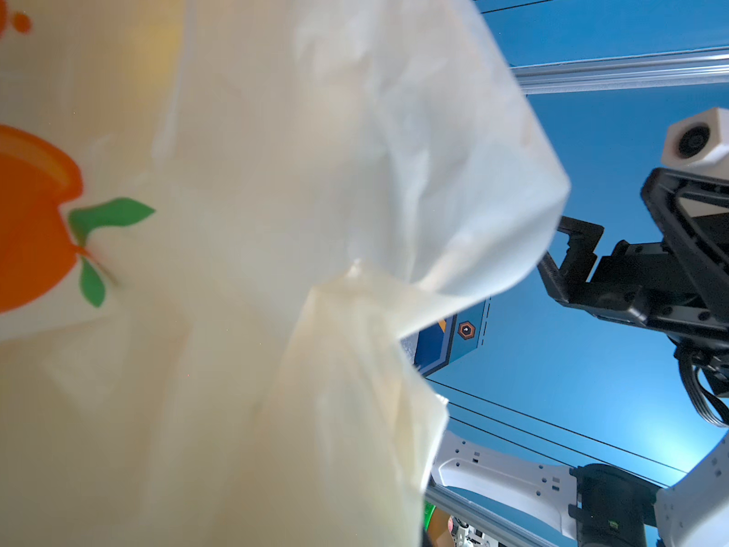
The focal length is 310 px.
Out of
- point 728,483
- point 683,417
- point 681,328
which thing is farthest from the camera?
point 683,417

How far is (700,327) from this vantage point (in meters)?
0.171

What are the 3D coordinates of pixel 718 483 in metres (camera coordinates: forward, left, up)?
(0.262, -0.319, -0.177)

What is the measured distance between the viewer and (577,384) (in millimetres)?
686

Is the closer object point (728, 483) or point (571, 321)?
point (728, 483)

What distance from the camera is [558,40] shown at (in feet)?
1.937

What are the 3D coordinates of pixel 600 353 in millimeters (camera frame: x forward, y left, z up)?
(668, -534, -168)

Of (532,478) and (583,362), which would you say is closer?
(532,478)

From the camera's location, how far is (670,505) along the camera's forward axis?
1.039 ft

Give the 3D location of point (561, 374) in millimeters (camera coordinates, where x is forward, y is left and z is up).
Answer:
(703, -466, -224)

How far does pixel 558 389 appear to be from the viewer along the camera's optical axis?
27.79 inches

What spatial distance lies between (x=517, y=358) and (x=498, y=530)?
0.399 metres

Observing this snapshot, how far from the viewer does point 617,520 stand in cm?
35.0

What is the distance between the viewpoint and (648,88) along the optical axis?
2.056 ft

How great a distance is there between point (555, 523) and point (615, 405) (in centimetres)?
41.3

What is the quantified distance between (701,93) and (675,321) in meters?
0.728

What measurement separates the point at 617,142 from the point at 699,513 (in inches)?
26.39

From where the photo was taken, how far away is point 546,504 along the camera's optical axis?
1.275ft

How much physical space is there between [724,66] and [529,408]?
2.451 ft

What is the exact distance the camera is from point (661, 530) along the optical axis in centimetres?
32.0

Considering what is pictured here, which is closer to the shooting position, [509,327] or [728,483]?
[728,483]

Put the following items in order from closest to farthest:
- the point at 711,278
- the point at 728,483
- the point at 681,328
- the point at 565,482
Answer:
the point at 711,278
the point at 681,328
the point at 728,483
the point at 565,482

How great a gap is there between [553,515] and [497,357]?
413 mm
